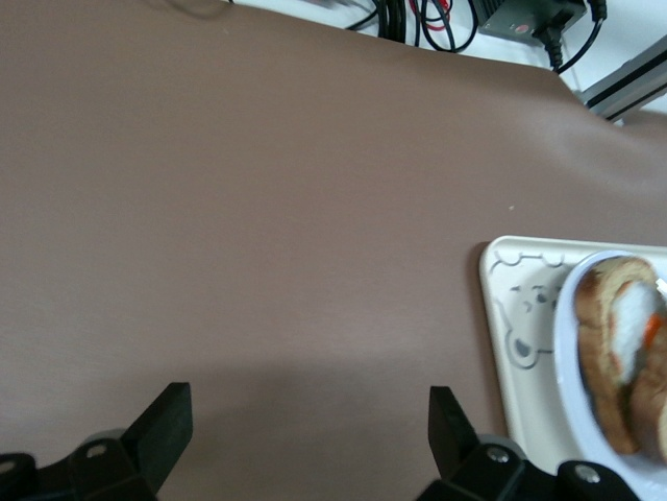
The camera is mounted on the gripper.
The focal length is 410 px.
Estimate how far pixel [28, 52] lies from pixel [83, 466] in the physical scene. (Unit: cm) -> About 27.5 cm apart.
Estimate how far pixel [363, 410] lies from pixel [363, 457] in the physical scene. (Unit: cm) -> About 2.9 cm apart.
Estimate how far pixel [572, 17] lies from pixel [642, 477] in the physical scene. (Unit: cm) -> About 49.0 cm apart.
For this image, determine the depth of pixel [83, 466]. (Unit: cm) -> The depth is 10.1 cm.
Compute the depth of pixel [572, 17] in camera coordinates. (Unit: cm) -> About 47.7 cm.
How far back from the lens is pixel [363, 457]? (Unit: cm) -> I'd estimate 26.1 cm.
